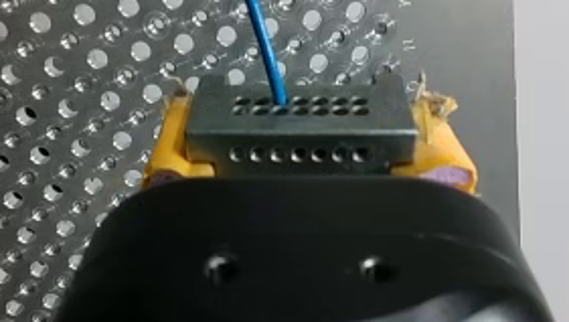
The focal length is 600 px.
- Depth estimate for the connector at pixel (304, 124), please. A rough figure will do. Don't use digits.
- Thirteen centimetres
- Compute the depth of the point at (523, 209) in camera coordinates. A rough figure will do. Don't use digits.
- Thirty-three centimetres
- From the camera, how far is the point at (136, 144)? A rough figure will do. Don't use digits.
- Thirty centimetres
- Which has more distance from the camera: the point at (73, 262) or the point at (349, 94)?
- The point at (73, 262)
